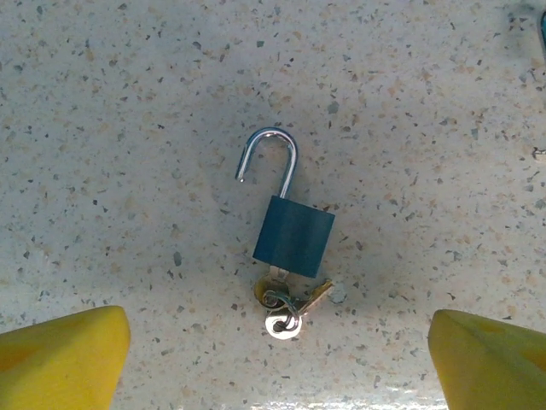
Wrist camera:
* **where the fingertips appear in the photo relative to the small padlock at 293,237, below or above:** below
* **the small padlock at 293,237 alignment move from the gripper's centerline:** 0.5 centimeters right, then 0.9 centimeters up
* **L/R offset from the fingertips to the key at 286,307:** 0.3 centimeters right
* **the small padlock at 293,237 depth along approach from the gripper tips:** 3.3 centimeters
